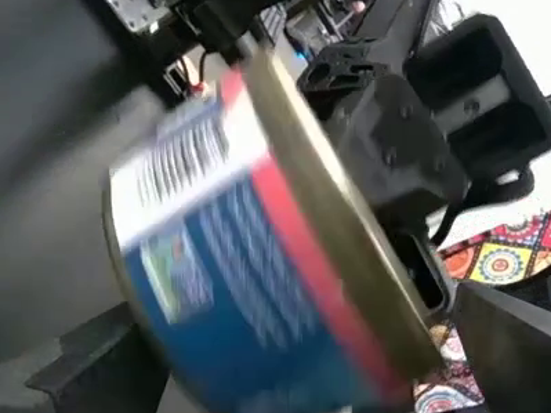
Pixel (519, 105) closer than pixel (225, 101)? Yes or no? No.
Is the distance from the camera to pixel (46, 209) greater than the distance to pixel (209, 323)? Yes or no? Yes.
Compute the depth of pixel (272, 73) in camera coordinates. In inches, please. Roughly 3.2in.
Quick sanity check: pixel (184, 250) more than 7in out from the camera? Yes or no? No.
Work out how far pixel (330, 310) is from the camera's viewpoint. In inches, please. Roughly 2.9in.
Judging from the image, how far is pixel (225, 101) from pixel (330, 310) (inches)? Roughly 1.6in.
